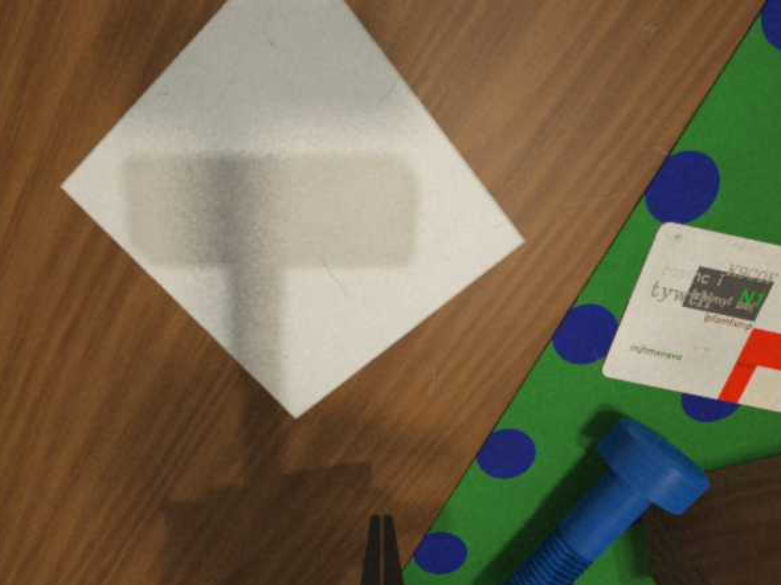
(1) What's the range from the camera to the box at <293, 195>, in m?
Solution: 0.119 metres
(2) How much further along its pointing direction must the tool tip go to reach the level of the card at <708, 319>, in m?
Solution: 0.033 metres
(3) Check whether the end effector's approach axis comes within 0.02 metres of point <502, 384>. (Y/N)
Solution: N
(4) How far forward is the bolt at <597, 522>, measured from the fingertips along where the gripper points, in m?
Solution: 0.011 metres
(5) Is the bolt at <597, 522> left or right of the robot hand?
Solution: right
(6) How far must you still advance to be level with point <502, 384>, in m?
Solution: 0.035 metres
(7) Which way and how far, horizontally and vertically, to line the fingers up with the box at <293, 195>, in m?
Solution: left 0.024 metres and up 0.098 metres
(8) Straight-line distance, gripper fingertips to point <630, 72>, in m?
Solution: 0.152 metres
